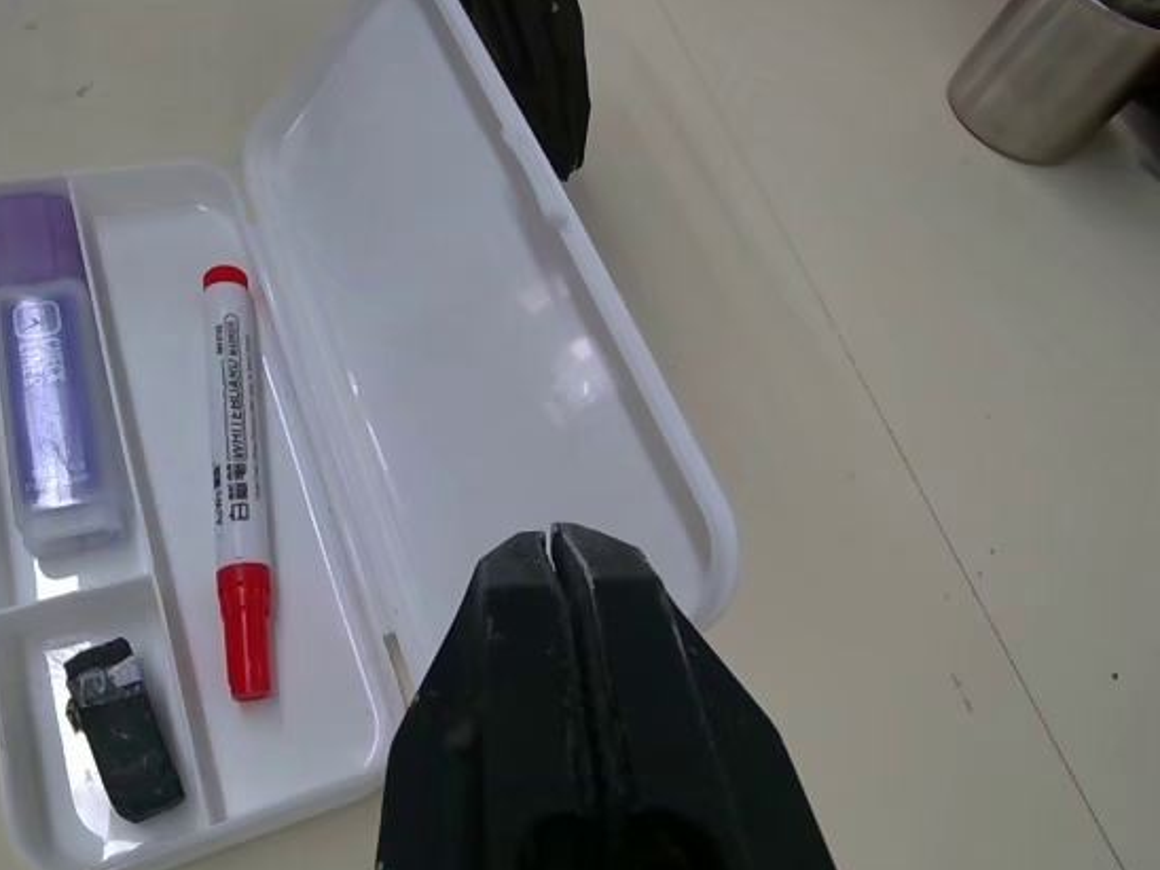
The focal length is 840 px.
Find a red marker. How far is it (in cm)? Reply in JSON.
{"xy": [233, 513], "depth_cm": 21.7}
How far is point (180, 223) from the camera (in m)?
0.270
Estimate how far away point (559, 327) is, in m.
0.185
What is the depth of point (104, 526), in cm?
21.7
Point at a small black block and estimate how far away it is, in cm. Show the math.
Pixel: (119, 731)
Edges: (90, 649), (147, 817)
Size in pixels = sqrt((147 - 90)**2 + (817 - 649)**2) = 177 px
Real size ~ 4.0 cm
Depth = focal length * real size / size in pixels = 840 * 4.0 / 177 = 19.0 cm
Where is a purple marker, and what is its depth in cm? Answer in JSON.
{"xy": [49, 367], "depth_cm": 22.4}
